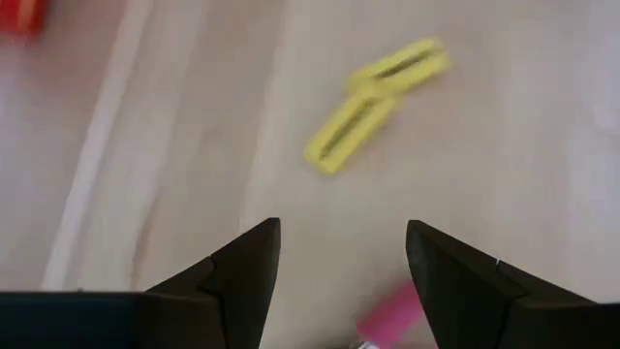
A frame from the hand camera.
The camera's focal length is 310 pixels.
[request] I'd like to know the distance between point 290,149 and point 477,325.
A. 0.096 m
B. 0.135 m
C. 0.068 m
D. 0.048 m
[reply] B
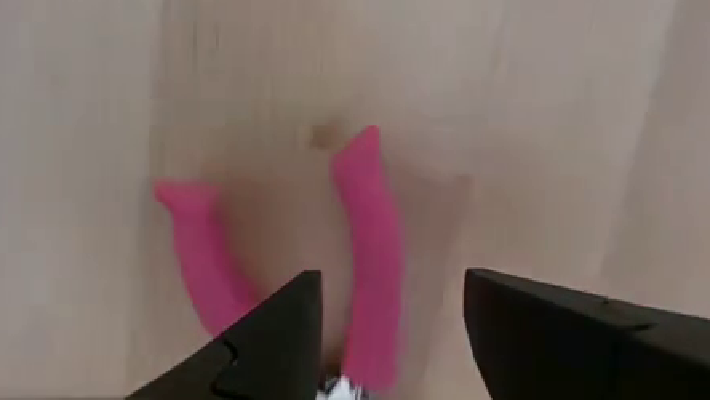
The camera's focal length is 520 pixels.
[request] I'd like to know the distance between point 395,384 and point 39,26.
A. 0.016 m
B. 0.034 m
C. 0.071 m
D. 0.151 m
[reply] D
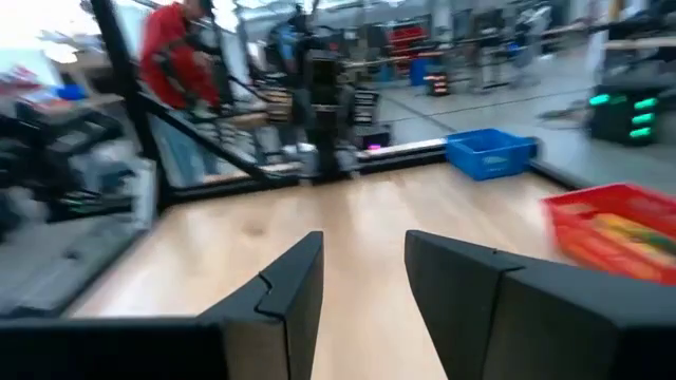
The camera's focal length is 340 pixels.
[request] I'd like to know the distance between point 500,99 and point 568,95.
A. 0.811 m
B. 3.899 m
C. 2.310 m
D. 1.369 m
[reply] A
